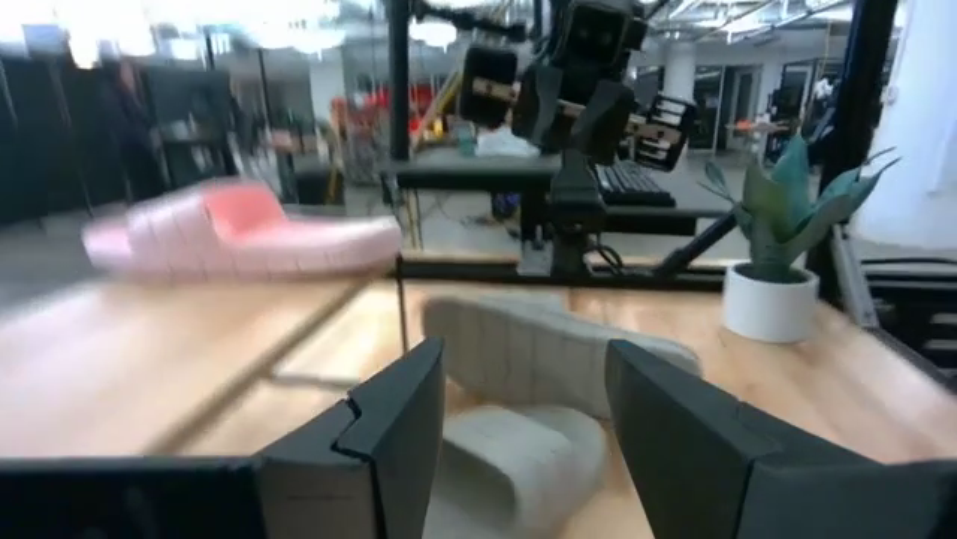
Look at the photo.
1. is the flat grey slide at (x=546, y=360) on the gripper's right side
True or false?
True
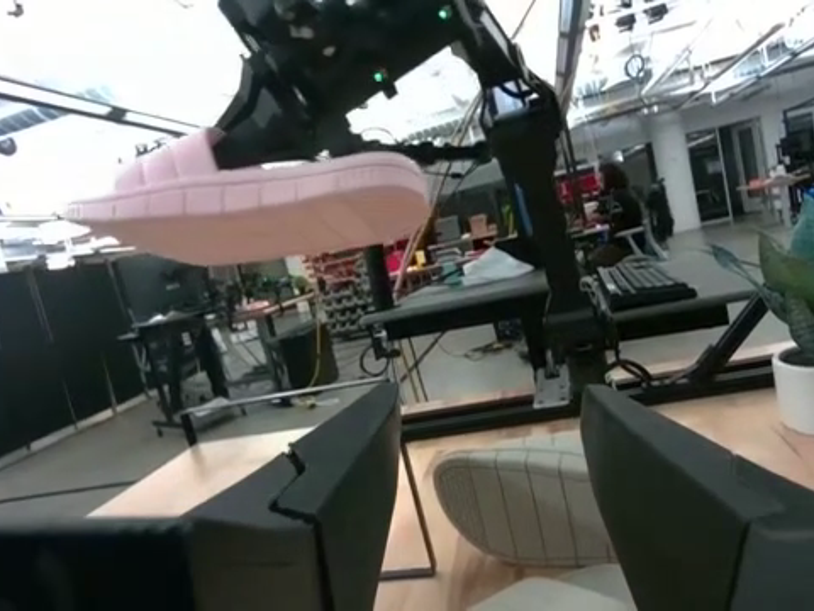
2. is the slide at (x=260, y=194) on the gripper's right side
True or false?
False
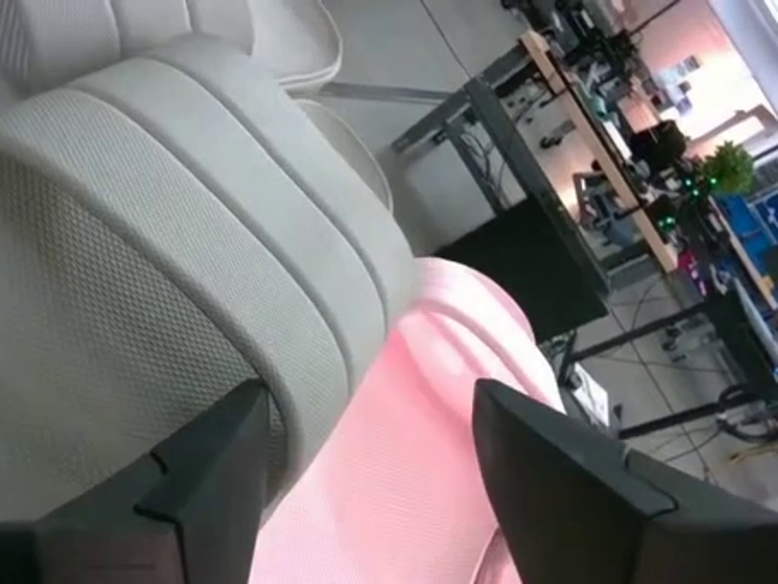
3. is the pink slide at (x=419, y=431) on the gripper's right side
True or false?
True
